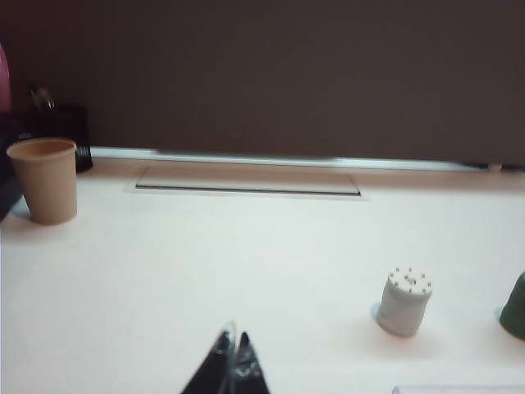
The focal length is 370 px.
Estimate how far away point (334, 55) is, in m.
0.642
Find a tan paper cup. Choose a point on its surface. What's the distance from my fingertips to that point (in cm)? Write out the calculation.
Where the fingertips would meet: pixel (233, 347), depth ~ 9.5 cm
Tan paper cup: pixel (46, 180), depth ~ 45.2 cm
Forward = object depth - fingertip depth = 45.2 - 9.5 = 35.7 cm
Right of the fingertips ~ -26.0 cm
Down from the fingertips ~ -5.9 cm
Straight-line distance = sqrt(forward**2 + right**2 + down**2) = sqrt(35.7**2 + (-26.0)**2 + (-5.9)**2) = 44.6 cm
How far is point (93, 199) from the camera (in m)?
0.554
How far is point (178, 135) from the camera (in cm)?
69.4
